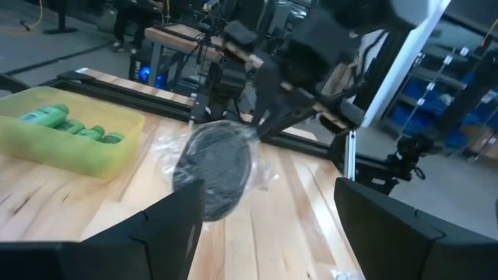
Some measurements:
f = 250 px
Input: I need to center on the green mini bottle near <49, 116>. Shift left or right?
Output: Going by the photo, left.
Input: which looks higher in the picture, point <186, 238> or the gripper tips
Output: In the picture, the gripper tips appear higher than point <186, 238>.
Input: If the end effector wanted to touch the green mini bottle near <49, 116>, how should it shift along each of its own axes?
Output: You'd move 0.333 m left, 0.041 m down and 0.292 m forward.
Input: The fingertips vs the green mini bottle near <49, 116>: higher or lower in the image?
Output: In the image, the fingertips appear lower than the green mini bottle near <49, 116>.
